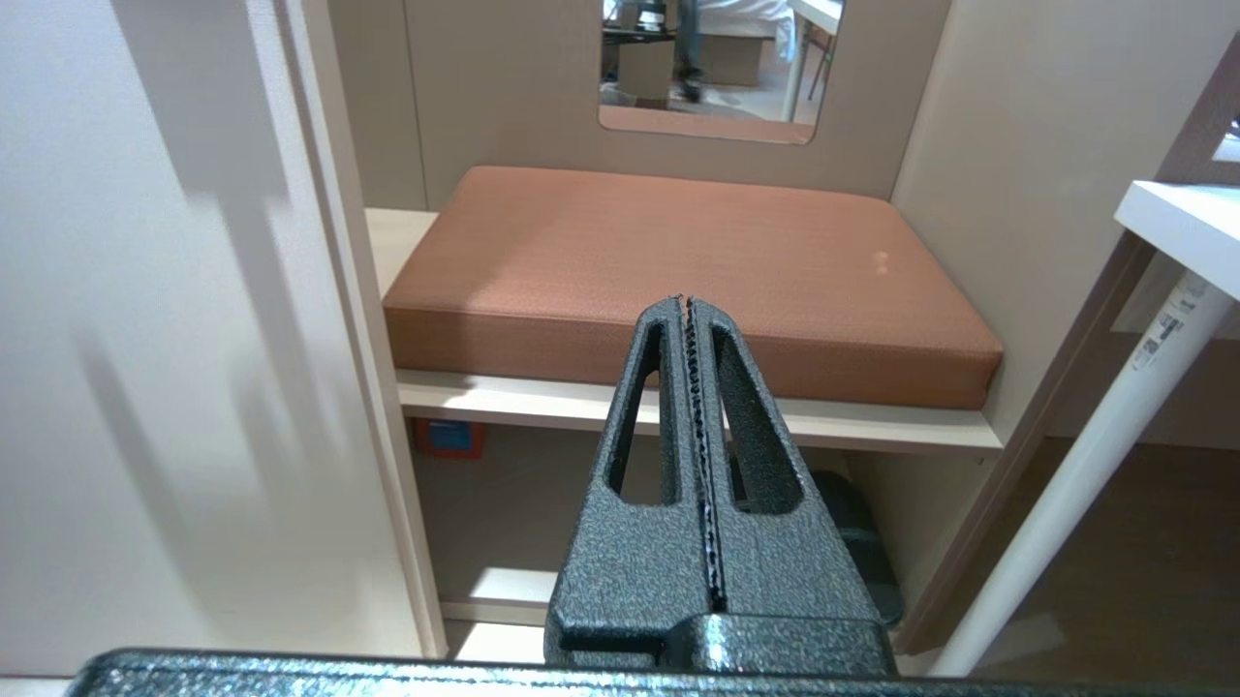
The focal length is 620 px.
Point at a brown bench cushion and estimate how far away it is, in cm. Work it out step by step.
Pixel: (697, 262)
Edge pixels: (405, 263), (970, 305)
Apparent size = sqrt((970 - 405)**2 + (305 - 263)**2) = 567 px
Real size ~ 66.7 cm
Depth = focal length * real size / apparent size = 620 * 66.7 / 567 = 72.9 cm
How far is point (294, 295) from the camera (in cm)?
48.4
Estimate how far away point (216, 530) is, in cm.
63.6
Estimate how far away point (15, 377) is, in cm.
52.6
